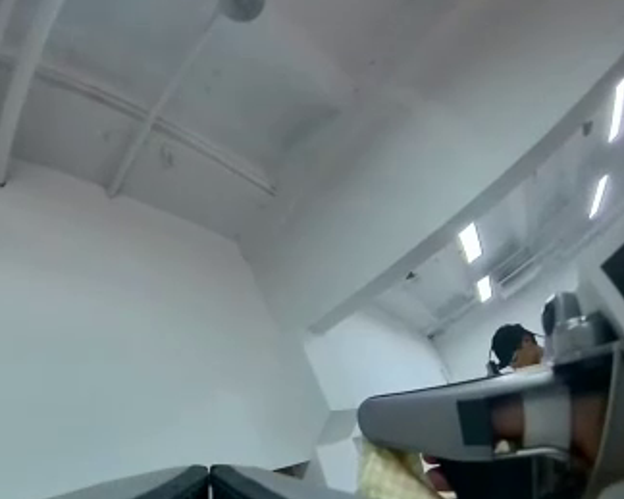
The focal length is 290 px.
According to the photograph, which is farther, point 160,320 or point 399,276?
point 399,276

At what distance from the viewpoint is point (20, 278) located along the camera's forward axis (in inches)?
28.09

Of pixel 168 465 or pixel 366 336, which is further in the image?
pixel 366 336

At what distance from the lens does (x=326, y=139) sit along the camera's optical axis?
2121 mm

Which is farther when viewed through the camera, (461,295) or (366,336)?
(461,295)

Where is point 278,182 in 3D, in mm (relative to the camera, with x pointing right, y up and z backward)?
(-238, 512, -2249)

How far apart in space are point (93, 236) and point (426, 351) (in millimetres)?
5598

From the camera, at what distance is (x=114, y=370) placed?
797 mm

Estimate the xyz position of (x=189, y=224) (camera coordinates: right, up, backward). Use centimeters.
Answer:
(-83.8, 20.5, -194.5)

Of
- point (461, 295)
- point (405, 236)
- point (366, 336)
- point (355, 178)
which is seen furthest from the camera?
point (461, 295)

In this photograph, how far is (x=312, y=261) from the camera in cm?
188.0

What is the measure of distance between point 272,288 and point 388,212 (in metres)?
0.870

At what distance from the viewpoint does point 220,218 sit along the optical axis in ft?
6.885

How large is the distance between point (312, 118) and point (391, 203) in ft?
2.851

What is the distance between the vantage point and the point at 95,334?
0.834m

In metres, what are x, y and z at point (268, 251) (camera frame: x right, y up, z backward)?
(-0.304, -0.009, -2.101)

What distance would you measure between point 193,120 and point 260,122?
0.452 meters

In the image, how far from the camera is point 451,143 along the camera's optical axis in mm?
1633

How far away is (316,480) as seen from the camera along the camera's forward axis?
1.208 meters

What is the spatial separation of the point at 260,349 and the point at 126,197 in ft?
4.175

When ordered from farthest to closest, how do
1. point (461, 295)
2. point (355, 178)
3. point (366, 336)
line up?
1. point (461, 295)
2. point (366, 336)
3. point (355, 178)

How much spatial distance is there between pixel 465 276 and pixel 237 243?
4.104 metres

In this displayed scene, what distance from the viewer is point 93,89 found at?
3.898 feet
